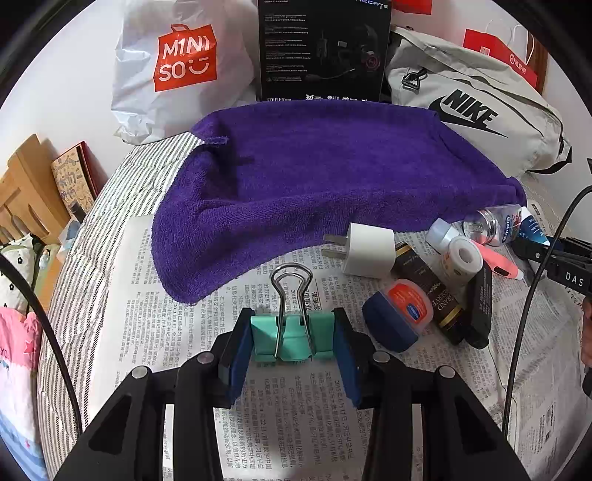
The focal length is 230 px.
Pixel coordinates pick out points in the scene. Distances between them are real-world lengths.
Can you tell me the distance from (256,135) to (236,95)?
11.3cm

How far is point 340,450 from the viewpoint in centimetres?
7.9

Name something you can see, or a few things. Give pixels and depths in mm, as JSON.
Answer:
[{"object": "dark box", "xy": [437, 296], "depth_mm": 120}, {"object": "mint-green binder clip", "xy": [292, 339], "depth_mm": 104}, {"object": "blue-and-orange Vaseline tin", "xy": [398, 318], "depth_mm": 104}, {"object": "purple towel", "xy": [315, 174], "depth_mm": 196}, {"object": "white plug adapter", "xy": [368, 252], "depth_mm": 123}]

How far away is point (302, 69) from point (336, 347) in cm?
37.8

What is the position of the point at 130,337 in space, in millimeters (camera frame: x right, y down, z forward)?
(-105, 52, 112)

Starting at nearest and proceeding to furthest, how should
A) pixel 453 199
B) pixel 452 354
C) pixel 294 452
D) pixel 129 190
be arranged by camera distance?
pixel 294 452 < pixel 452 354 < pixel 453 199 < pixel 129 190

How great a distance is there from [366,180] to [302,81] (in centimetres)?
24.0

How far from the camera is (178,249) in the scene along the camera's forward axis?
0.11 m

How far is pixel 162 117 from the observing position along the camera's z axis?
239 millimetres

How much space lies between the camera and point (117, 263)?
14.6cm

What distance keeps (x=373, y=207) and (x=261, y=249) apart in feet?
0.25

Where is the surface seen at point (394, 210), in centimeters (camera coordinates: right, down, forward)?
(7.0, -3.2, 14.3)

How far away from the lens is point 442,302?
11.7cm

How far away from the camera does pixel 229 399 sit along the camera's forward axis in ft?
0.20

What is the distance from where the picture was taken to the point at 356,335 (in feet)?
0.29

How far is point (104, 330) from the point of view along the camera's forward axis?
4.46 inches

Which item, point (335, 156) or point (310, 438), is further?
point (335, 156)

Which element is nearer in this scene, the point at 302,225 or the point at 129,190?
the point at 302,225
